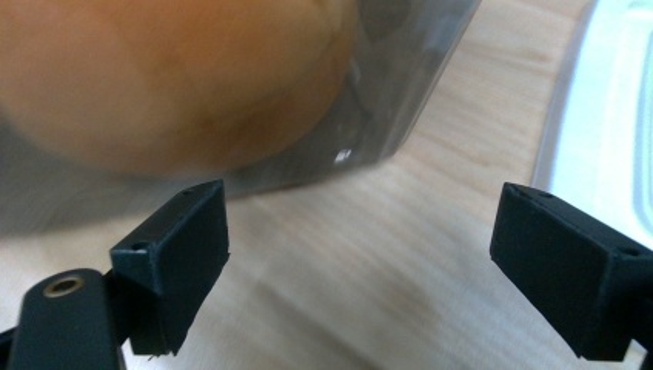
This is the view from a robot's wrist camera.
Input: What is the Euclidean distance between the spot at pixel (570, 107) and the spot at pixel (245, 185)?
(1) 0.170 metres (2) 0.049 metres (3) 0.316 metres (4) 0.092 metres
Output: 1
Input: What is the Euclidean distance between the spot at pixel (504, 179) and the spot at pixel (456, 139)?
(1) 0.028 metres (2) 0.016 metres (3) 0.005 metres (4) 0.009 metres
Output: 1
Input: What is the Euclidean distance between the spot at pixel (475, 42) and the spot at pixel (421, 239)?
(1) 0.138 metres (2) 0.074 metres
Output: 1
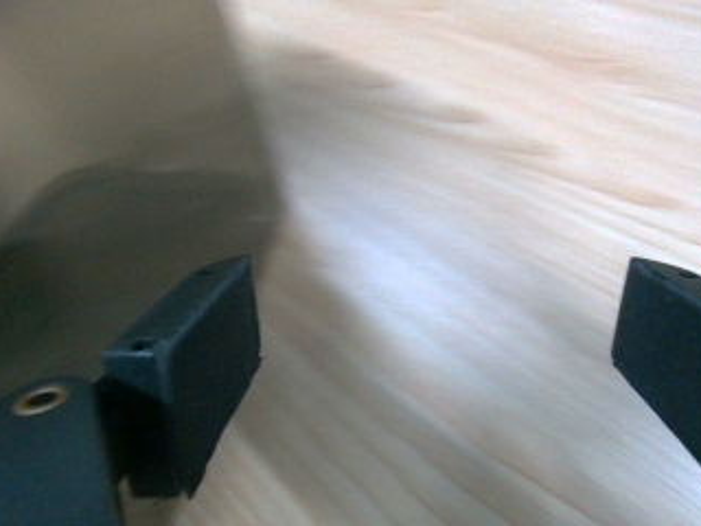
Input: What is the Euclidean distance between the spot at pixel (642, 222) and the spot at pixel (399, 224)?
(1) 0.087 metres (2) 0.057 metres
Output: 1
Input: What is the Euclidean distance between the spot at pixel (47, 391) and the spot at pixel (594, 347)?
(1) 0.096 metres (2) 0.137 metres (3) 0.195 metres (4) 0.068 metres
Output: 2
Input: What is the Euclidean distance between the spot at pixel (106, 51) and the spot at pixel (171, 347)?
(1) 0.371 metres (2) 0.247 metres
Output: 2
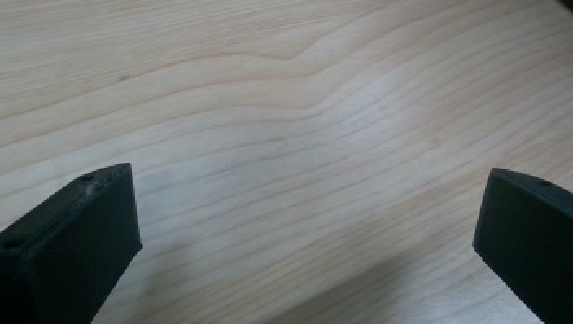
Input: What is the Euclidean distance between the spot at pixel (104, 218) and the spot at pixel (109, 83)?
(1) 0.080 metres (2) 0.040 metres
Output: 1
Input: What is the Euclidean distance between the spot at pixel (546, 10) and the spot at pixel (191, 253)?
(1) 0.203 metres (2) 0.098 metres
Output: 1
Input: What is the Euclidean distance between the spot at pixel (4, 78) and the spot at pixel (46, 127)?
(1) 0.057 metres (2) 0.008 metres (3) 0.029 metres (4) 0.015 metres
Output: 3
